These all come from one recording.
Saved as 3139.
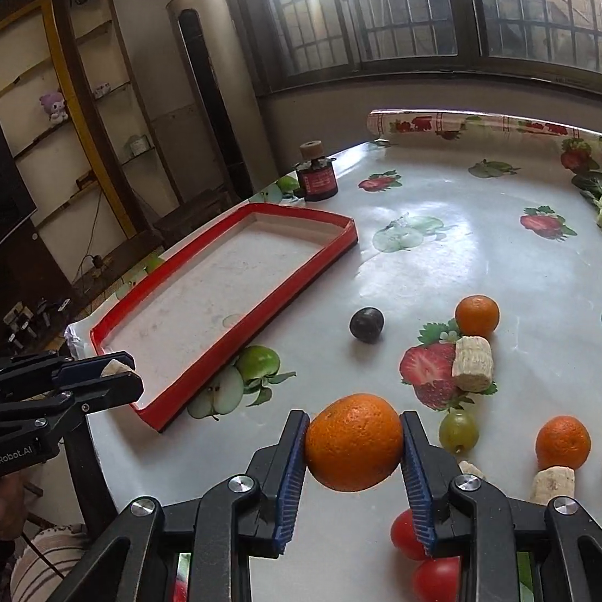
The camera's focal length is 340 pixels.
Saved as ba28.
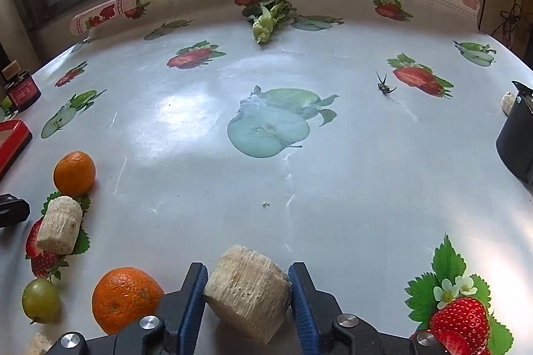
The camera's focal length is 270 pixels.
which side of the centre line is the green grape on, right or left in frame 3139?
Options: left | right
right
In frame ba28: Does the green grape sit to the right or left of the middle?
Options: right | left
left
